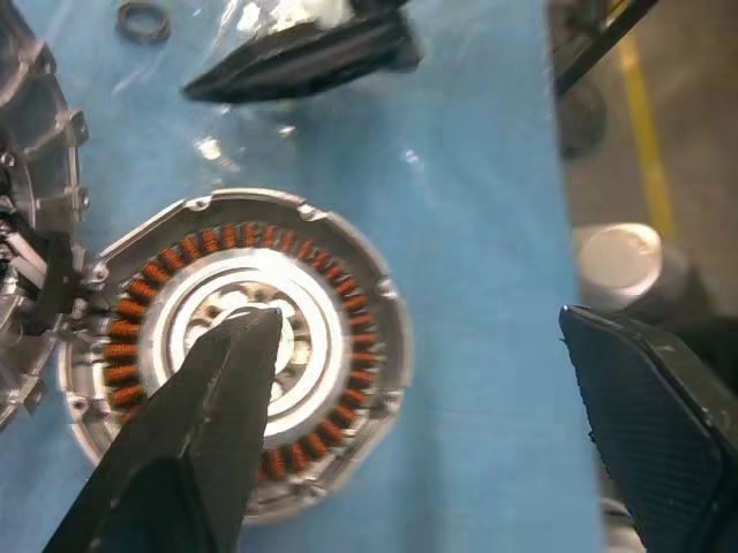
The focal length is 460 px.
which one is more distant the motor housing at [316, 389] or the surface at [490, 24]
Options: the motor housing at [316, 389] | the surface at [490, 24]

the surface at [490, 24]

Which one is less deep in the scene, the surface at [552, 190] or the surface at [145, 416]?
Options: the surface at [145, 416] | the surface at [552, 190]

the surface at [145, 416]

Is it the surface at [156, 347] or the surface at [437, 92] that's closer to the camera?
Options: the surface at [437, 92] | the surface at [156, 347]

the surface at [156, 347]

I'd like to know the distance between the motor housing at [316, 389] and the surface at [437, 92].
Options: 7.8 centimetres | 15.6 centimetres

15.6 centimetres

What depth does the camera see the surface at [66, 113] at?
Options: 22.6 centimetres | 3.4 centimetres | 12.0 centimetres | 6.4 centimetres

12.0 centimetres

